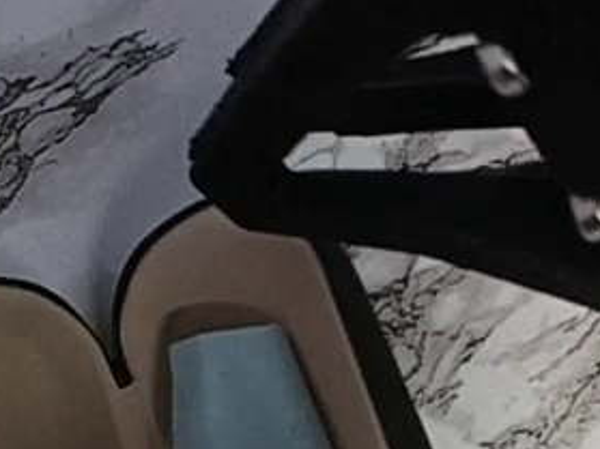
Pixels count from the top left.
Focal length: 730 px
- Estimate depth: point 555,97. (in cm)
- 6.4 cm.
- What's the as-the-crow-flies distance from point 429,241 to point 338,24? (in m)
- 0.038 m.
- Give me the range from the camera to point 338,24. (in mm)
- 71 mm.
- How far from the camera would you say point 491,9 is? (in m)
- 0.060 m.
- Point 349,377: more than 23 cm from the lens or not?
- No.
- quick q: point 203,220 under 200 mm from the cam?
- Yes.
